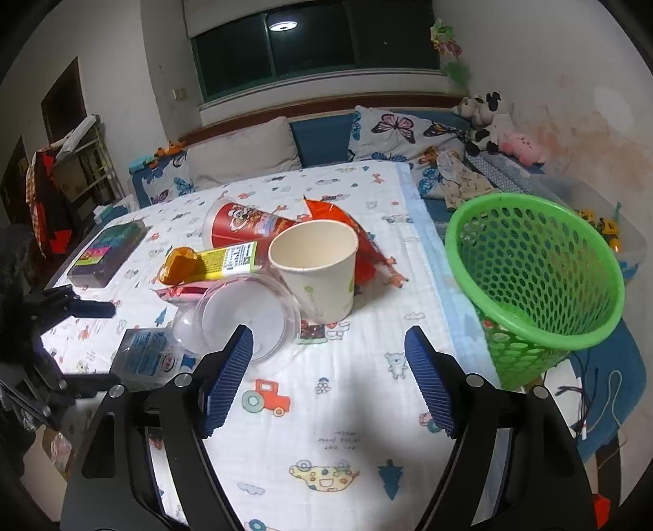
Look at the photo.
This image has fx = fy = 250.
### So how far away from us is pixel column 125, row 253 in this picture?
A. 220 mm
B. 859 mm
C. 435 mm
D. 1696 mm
C.

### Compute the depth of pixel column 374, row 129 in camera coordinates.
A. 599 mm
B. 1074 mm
B.

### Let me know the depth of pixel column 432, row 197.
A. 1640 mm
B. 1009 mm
B.

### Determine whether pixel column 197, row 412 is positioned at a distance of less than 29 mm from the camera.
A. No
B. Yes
A.

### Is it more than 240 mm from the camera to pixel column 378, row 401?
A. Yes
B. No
B.

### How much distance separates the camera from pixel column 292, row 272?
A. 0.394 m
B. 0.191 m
B.

